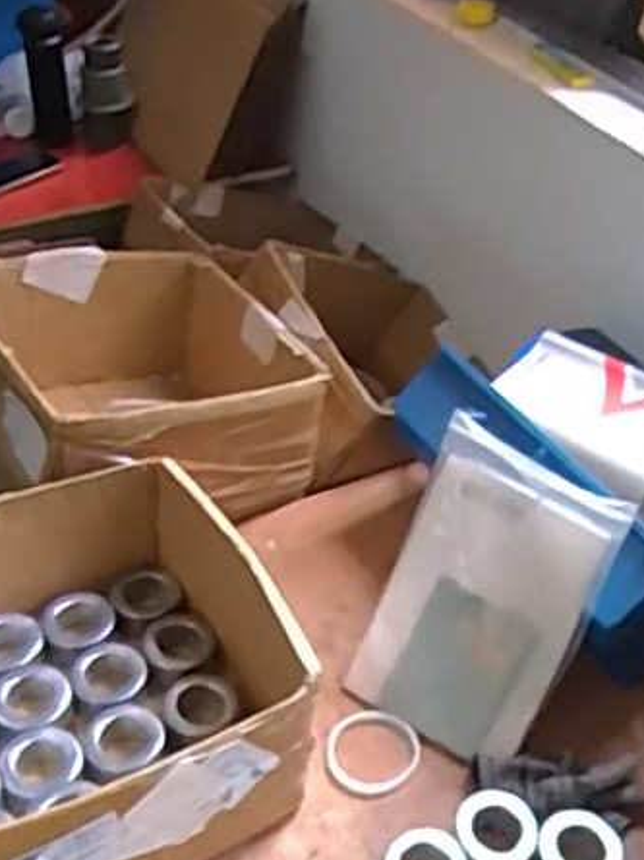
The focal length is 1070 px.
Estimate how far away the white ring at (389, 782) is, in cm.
99.1
